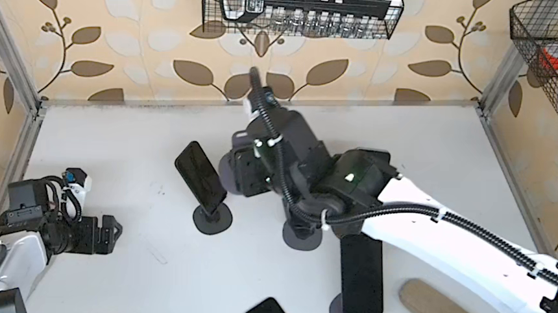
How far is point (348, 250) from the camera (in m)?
0.820
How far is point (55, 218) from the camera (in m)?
0.778
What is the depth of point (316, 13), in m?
0.883
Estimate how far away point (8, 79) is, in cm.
116.8
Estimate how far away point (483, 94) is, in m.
1.238
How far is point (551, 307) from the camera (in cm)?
42.6
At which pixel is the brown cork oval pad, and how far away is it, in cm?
(427, 307), 85.4 cm
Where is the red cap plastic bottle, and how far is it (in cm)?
(557, 56), 89.1 cm
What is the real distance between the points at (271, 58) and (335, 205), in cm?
71.3
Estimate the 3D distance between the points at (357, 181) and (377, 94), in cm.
76.9
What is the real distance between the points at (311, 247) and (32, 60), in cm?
79.7
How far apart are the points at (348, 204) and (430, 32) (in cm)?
75.5
